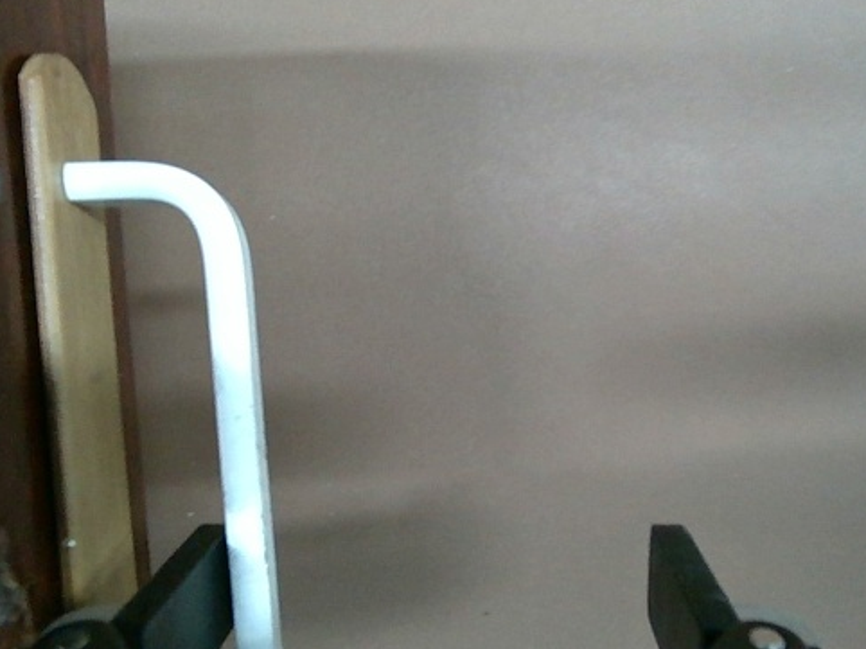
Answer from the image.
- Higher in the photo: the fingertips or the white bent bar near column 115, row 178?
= the white bent bar near column 115, row 178
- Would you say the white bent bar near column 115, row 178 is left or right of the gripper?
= left
